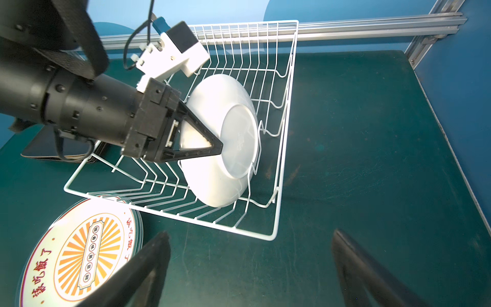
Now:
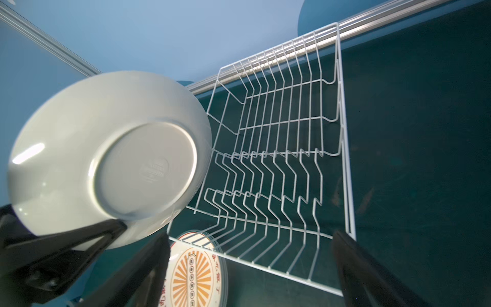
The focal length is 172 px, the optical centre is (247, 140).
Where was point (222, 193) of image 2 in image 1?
hidden
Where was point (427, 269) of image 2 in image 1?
[325, 229]
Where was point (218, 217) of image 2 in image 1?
[143, 182]
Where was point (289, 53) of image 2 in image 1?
[252, 36]
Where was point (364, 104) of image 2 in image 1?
[304, 99]
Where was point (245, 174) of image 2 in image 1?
hidden
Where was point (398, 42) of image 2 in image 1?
[337, 60]
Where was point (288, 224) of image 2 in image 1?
hidden
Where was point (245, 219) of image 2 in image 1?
[175, 184]
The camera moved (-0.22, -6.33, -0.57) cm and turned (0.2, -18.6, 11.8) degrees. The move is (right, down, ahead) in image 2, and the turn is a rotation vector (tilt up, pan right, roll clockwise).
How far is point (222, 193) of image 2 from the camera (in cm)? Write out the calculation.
Same point in image 1: hidden, so can't triangulate
Estimated depth ≈ 45.5 cm
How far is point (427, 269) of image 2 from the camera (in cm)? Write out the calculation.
Same point in image 1: (325, 229)
Lens distortion: small, but non-square pixels can throw off triangulation
Estimated depth ≈ 23.7 cm
